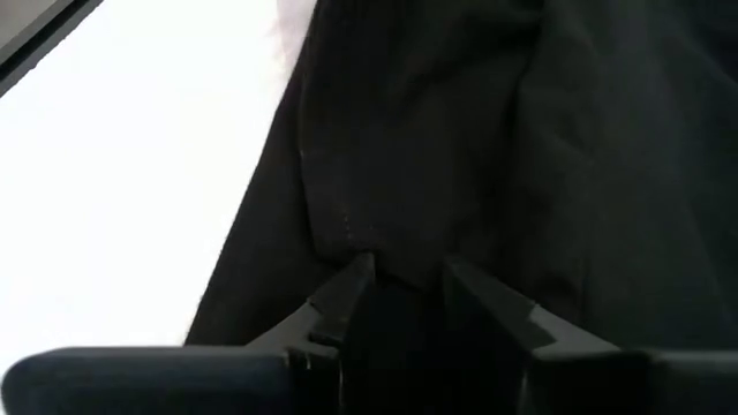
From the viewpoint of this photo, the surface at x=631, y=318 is 10.9 centimeters away.
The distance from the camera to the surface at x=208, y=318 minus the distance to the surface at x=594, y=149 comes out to -3.0 centimeters.
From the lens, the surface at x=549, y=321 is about 6.7 centimeters away.
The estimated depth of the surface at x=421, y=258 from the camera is 11.1 centimeters.
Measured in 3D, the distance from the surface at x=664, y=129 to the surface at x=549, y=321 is 11.8 centimeters.
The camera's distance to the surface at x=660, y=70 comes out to 15.0 centimeters.
